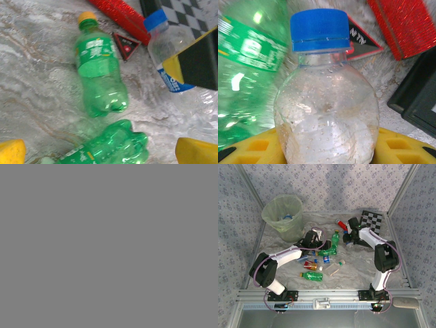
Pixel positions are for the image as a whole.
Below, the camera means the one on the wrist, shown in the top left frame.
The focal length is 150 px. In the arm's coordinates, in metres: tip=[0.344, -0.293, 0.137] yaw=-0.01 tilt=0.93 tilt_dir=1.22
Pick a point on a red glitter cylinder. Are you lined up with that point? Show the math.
Red glitter cylinder: at (120, 13)
Spot straight below the gripper: (69, 151)
Gap right in the image ≈ 0.081 m
Gap up in the image ≈ 0.241 m
Image right, in the arm's axes = (cos(yaw), sin(yaw)) = (cos(-0.01), sin(-0.01)) = (1.000, -0.010)
Image up, in the arm's axes = (-sin(yaw), cos(yaw)) = (0.010, 1.000)
Move = gap right × image right + gap up × image up = 0.081 × (1.000, -0.010) + 0.241 × (0.010, 1.000) = (0.083, 0.240) m
New position = tip + move = (0.344, -0.293) + (0.083, 0.240) = (0.427, -0.053) m
Length of the move = √(0.083² + 0.240²) = 0.254 m
Lined up (within 0.02 m)? 0.254 ≥ 0.02, so no
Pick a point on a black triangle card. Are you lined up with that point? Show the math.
Black triangle card: at (126, 44)
Spot straight below the gripper: (69, 151)
Gap right in the image ≈ 0.105 m
Gap up in the image ≈ 0.195 m
Image right, in the arm's axes = (cos(yaw), sin(yaw)) = (cos(-0.01), sin(-0.01)) = (1.000, -0.010)
Image up, in the arm's axes = (-sin(yaw), cos(yaw)) = (0.010, 1.000)
Move = gap right × image right + gap up × image up = 0.105 × (1.000, -0.010) + 0.195 × (0.010, 1.000) = (0.107, 0.194) m
New position = tip + move = (0.344, -0.293) + (0.107, 0.194) = (0.451, -0.099) m
Length of the move = √(0.107² + 0.194²) = 0.222 m
Lined up (within 0.02 m)? 0.222 ≥ 0.02, so no
